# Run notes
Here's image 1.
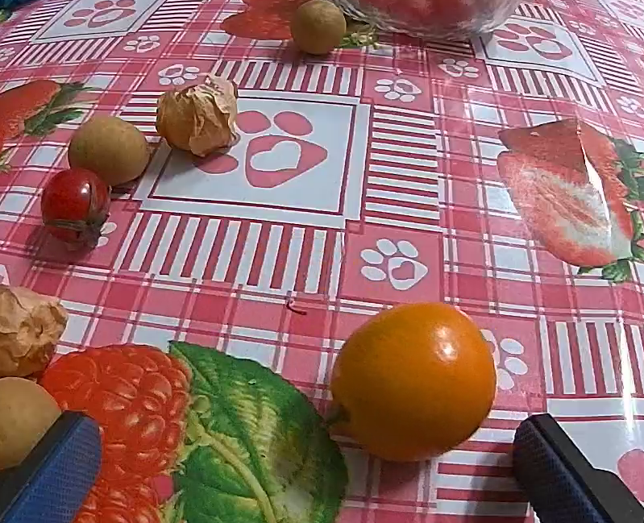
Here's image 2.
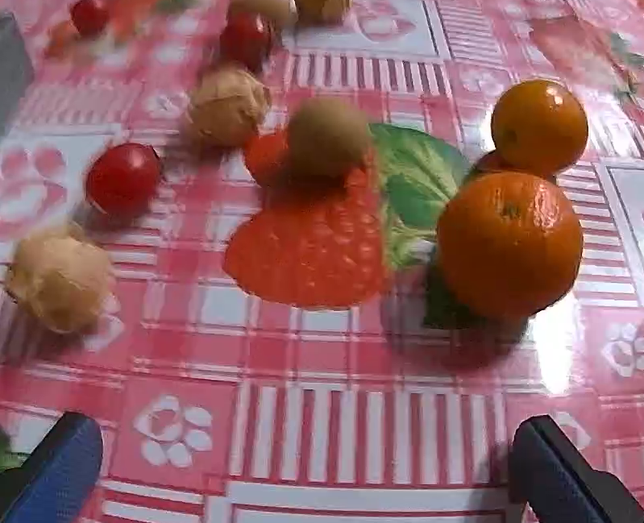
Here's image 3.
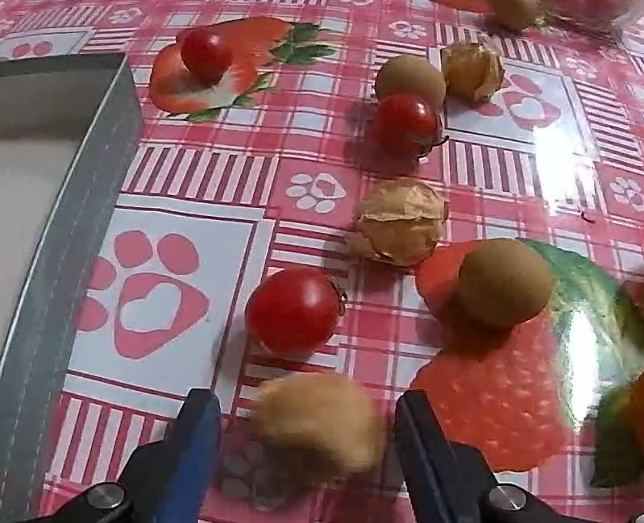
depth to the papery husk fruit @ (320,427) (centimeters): 11
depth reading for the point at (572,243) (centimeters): 16
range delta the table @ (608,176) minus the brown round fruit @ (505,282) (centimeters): 6
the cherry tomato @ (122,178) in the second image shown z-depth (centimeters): 14
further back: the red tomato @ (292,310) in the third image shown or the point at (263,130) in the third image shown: point at (263,130) in the third image shown
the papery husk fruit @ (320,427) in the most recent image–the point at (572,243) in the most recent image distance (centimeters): 11
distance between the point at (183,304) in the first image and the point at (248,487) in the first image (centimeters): 5
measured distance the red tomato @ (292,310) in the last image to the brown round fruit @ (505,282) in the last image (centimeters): 6
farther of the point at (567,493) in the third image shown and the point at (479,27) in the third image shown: point at (479,27) in the third image shown
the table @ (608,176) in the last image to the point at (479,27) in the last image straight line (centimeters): 12
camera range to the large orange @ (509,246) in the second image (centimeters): 11
